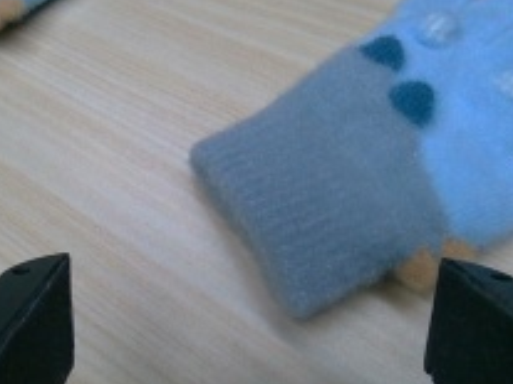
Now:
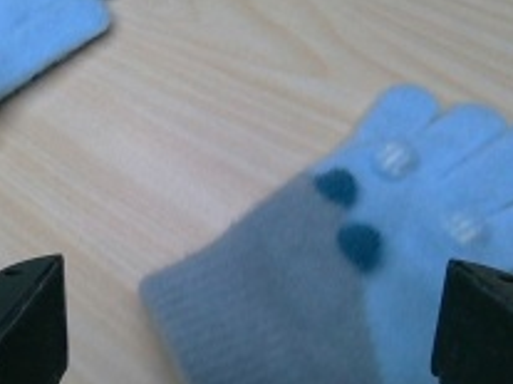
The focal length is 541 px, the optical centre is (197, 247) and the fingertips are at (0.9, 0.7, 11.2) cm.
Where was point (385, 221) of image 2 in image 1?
[435, 81]
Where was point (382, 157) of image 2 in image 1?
[426, 26]
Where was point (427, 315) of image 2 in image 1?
[487, 161]
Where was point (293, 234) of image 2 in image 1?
[344, 96]
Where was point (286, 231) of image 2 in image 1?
[336, 95]
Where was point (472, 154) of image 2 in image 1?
out of view
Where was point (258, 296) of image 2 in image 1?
[315, 149]
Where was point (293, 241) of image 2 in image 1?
[344, 103]
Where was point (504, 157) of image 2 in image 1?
out of view
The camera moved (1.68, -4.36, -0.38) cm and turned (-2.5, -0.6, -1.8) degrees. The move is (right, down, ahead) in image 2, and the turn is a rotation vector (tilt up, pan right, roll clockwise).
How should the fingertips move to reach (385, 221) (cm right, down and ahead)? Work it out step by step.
Same point in image 1: (435, 81)
Lens distortion: small
Corrected for the turn = (435, 81) rotated by (2.5, 0.6, 1.8) degrees = (451, 62)
Shift in y = 62 - 221 = -159 px
Pixels from centre = 62 - 247 = -185 px
Depth = (focal length * move down - pixels from centre * move ahead) / shift = (541 * (-4.36) - (-185) * (-0.38)) / (-159) = (-2358.76 - 70.3) / (-159) = -2429.06 / (-159) = 15.3 cm
Right of the camera = (x - centre x) * depth / focal length = (385 - 197) * 15.3 / 541 = 5.3 cm
Down from the camera = (y - centre y) * depth / focal length = (221 - 247) * 15.3 / 541 = -0.7 cm
Offset = (right, down, depth) - fingertips = (5.3, -0.7, 15.3) - (0.9, 0.7, 11.2) = (4.4, -1.4, 4.1) cm
Would the fingertips close on that exact spot? no
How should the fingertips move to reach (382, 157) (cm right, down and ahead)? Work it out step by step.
Same point in image 1: (426, 26)
Lens distortion: small
Corrected for the turn = (426, 26) rotated by (2.5, 0.6, 1.8) degrees = (444, 4)
Shift in y = 4 - 157 = -153 px
Pixels from centre = 4 - 247 = -243 px
Depth = (focal length * move down - pixels from centre * move ahead) / shift = (541 * (-4.36) - (-243) * (-0.38)) / (-153) = (-2358.76 - 92.34) / (-153) = -2451.1 / (-153) = 16.0 cm
Right of the camera = (x - centre x) * depth / focal length = (382 - 197) * 16.0 / 541 = 5.5 cm
Down from the camera = (y - centre y) * depth / focal length = (157 - 247) * 16.0 / 541 = -2.7 cm
Offset = (right, down, depth) - fingertips = (5.5, -2.7, 16.0) - (0.9, 0.7, 11.2) = (4.6, -3.4, 4.8) cm
Would the fingertips close on that exact spot? no
